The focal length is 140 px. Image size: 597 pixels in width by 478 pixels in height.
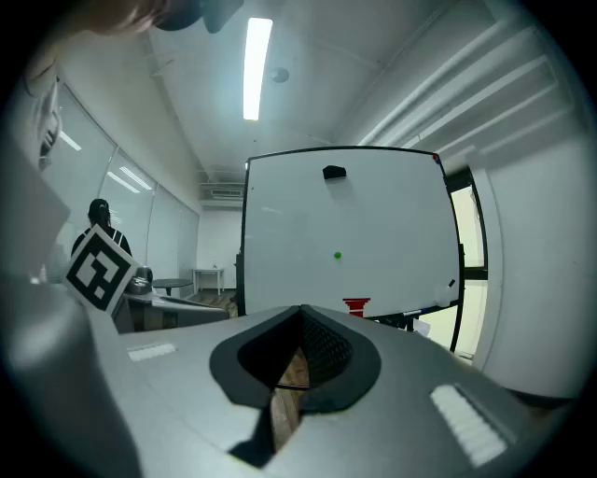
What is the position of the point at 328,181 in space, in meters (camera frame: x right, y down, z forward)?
(0.139, -0.262, 0.630)

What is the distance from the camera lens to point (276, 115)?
163.4 centimetres

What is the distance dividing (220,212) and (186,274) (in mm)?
1747

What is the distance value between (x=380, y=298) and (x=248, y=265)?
24.08 inches

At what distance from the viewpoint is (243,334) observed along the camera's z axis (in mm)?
63

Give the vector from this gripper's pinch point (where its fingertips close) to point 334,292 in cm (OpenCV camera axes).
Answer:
(15.6, 18.3, 46.2)

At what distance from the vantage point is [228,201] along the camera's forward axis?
10.847ft

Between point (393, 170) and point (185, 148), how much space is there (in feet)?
10.19

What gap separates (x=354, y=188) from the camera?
0.61 m

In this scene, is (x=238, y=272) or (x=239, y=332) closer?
(x=239, y=332)

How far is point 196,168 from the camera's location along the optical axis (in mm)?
2437

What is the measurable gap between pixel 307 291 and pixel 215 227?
3520mm

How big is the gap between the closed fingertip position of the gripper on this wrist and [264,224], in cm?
57.0

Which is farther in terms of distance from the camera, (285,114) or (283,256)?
(285,114)

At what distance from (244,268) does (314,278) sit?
32.6 cm

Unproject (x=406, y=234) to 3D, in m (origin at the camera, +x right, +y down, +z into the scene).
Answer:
(0.490, -0.011, 0.556)

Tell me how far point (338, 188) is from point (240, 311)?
2.447 ft

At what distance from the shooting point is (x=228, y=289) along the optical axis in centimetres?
318.4

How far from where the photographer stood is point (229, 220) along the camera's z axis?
133.90 inches

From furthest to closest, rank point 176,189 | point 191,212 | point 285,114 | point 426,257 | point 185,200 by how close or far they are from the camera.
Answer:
point 191,212 > point 185,200 > point 176,189 > point 285,114 > point 426,257

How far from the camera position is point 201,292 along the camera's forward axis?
2887mm

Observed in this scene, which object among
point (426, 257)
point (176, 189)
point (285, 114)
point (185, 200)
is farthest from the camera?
point (185, 200)

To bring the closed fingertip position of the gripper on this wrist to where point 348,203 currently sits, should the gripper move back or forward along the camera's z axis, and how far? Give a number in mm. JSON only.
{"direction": "forward", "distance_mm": 501}

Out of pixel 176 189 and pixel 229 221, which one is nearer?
pixel 176 189

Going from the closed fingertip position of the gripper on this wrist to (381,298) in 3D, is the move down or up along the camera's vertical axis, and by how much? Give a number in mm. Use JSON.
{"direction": "down", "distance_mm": 214}

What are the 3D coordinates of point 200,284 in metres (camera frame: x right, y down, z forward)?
(-2.522, 1.195, 3.053)

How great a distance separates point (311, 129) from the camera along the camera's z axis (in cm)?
190.3
